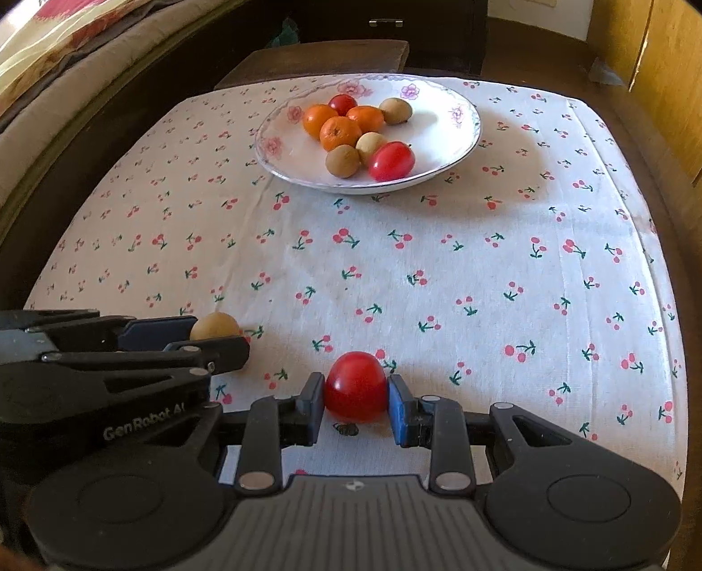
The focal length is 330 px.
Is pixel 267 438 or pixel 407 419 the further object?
pixel 407 419

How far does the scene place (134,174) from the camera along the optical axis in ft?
1.016

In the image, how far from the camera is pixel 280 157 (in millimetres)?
255

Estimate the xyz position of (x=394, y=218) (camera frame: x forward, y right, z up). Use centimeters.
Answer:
(22.6, 3.0, 4.6)

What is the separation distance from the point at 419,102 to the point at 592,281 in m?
0.222

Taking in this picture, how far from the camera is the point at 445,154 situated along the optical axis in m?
0.238

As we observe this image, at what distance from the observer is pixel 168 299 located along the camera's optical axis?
216 mm

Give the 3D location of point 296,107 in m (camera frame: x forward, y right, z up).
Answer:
(0.286, -0.052, 0.171)

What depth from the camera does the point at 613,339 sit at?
0.516ft

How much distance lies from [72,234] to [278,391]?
1.022ft

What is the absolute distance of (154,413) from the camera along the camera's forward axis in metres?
0.086

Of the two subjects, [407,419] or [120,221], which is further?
[120,221]

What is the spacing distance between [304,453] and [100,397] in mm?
111

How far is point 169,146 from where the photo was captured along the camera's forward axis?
332 millimetres

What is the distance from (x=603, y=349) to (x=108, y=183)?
19.51 inches

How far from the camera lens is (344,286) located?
204mm

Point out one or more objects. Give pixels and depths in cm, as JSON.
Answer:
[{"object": "red tomato", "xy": [357, 386], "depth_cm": 13.0}]

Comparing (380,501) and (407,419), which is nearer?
(380,501)
